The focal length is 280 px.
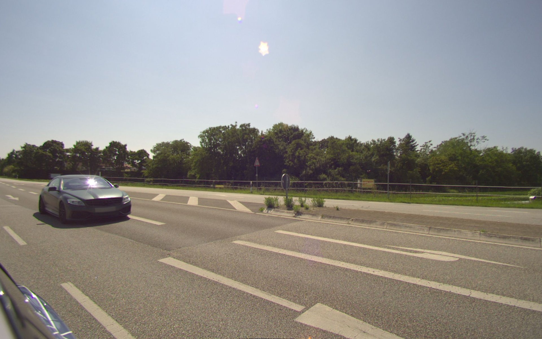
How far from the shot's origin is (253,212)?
1040 cm

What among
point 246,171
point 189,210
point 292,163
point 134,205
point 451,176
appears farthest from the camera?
point 451,176

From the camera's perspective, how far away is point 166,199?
16118mm

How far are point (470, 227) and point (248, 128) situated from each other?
6485 cm

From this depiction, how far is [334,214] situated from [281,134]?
61404mm

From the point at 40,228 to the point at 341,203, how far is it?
13.3m

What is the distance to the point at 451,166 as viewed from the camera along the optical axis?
66.4 m

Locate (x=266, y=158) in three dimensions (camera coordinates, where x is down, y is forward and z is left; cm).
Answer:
(-211, 6079, 2)

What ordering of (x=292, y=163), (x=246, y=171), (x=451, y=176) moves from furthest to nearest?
(x=451, y=176) > (x=246, y=171) > (x=292, y=163)

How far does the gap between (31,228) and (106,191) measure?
2.92m

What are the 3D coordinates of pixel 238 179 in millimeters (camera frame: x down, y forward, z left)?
(2448, 65120, 6597)

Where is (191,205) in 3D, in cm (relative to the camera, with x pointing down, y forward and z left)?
(163, 1294, 346)

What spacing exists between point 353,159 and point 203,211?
54.7m

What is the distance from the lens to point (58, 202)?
9.04 meters

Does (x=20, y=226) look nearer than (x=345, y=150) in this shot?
Yes

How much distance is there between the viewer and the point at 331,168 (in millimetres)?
61118

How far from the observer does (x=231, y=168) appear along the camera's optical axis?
66375mm

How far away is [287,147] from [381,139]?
69.1ft

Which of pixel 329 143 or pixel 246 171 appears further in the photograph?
pixel 329 143

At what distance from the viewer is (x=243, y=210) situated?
11020 mm

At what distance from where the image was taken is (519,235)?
19.2 ft

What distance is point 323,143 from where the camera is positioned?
66996mm

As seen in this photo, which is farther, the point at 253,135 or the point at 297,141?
the point at 253,135
